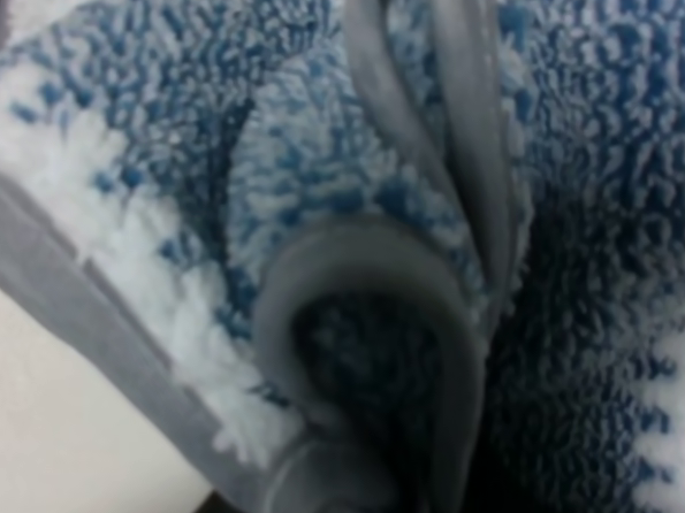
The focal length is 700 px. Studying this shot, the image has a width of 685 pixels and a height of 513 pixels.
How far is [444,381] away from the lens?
0.08m

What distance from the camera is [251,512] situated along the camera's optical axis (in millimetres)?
83

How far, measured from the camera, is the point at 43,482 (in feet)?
0.34

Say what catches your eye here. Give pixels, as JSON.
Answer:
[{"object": "towel", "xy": [261, 155]}]

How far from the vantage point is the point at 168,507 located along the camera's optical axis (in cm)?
11.0

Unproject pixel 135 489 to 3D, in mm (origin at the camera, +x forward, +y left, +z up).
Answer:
(108, 32, -36)

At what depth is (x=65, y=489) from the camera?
104 millimetres

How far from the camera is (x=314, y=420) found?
0.08 m

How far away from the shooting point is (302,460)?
81 millimetres

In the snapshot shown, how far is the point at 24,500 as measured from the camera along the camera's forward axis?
0.10m
